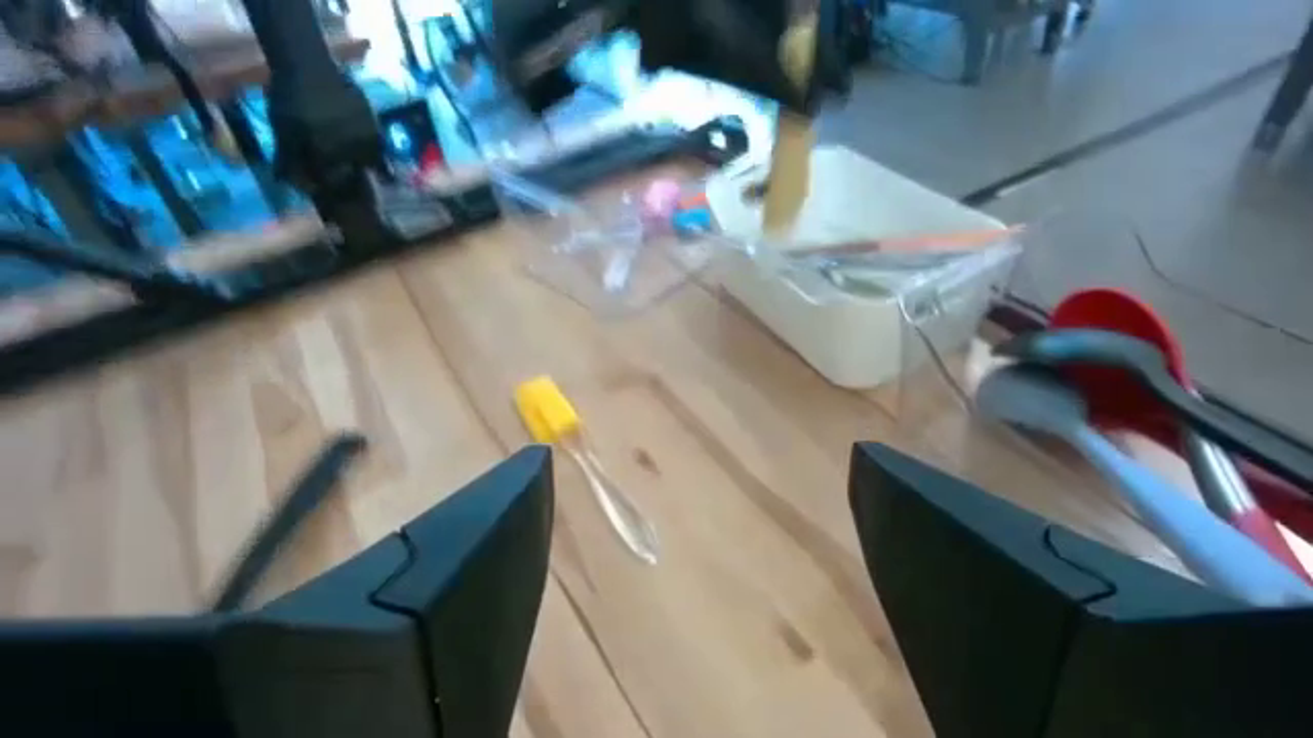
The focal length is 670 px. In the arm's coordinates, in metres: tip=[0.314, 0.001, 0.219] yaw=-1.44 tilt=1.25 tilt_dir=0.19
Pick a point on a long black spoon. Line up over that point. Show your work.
Long black spoon: pixel (1063, 347)
Where the gripper would land: below the image
Error right in the image ≈ 0.187 m
Error up in the image ≈ 0.213 m
Image right, in the arm's axes = (cos(yaw), sin(yaw)) = (cos(-1.44), sin(-1.44)) = (0.130, -0.991)
Image up, in the arm's axes = (-sin(yaw), cos(yaw)) = (0.991, 0.130)
Move = error right · image right + error up · image up = 0.187 · (0.130, -0.991) + 0.213 · (0.991, 0.130) = (0.235, -0.158) m
New position = tip + move = (0.314, 0.001) + (0.235, -0.158) = (0.549, -0.157) m
Length of the move = √(0.235² + (-0.158)²) = 0.283 m
Lined up already (within 0.02 m)? 0.283 ≥ 0.02, so no
